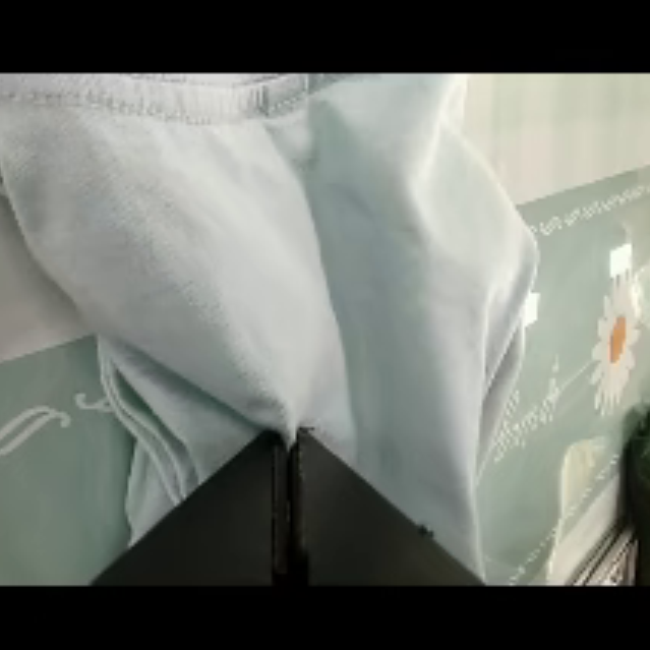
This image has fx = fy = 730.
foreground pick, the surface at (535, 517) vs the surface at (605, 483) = surface at (535, 517)
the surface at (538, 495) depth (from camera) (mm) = 494
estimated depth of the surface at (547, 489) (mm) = 506
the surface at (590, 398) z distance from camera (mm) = 548
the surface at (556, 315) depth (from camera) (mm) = 468
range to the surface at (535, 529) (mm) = 498
